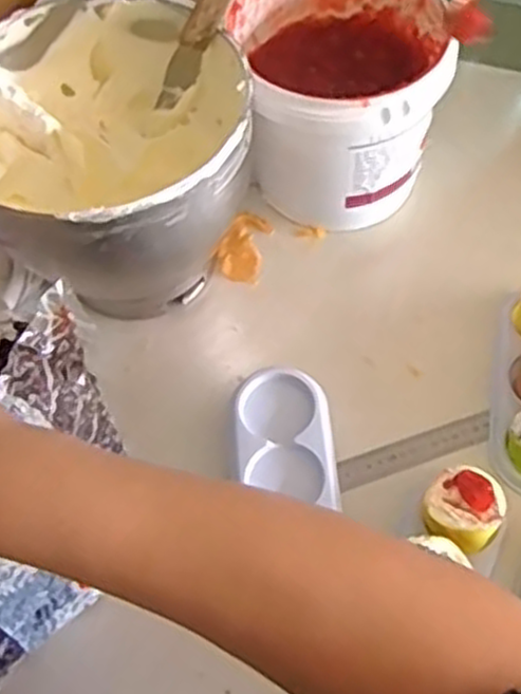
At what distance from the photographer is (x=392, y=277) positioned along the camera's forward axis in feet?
2.634

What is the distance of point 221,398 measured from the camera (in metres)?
0.733

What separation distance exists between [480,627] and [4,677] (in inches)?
17.89

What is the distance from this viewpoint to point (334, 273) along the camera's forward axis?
0.806m

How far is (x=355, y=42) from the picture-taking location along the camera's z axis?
0.799 m

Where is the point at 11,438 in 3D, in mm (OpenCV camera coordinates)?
(-97, 36, 322)

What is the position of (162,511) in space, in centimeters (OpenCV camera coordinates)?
(-3.6, 6.1, 30.4)

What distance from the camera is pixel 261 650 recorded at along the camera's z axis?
0.949 feet

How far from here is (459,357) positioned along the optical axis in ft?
2.440

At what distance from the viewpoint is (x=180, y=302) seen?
0.792m

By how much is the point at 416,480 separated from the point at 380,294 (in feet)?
0.655

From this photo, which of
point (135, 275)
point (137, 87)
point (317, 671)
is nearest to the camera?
point (317, 671)

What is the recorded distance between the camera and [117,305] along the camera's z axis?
750mm

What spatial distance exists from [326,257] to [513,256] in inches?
7.61

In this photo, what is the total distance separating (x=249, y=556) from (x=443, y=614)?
0.242 ft

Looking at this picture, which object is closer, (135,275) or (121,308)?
(135,275)

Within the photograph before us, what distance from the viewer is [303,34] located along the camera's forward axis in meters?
0.801

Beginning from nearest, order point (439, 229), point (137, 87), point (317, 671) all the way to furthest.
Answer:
point (317, 671), point (137, 87), point (439, 229)

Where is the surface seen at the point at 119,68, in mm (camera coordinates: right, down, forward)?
(-129, -258, 746)

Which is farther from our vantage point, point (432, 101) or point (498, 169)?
point (498, 169)

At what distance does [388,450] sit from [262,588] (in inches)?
16.84

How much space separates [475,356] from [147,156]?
35.2cm
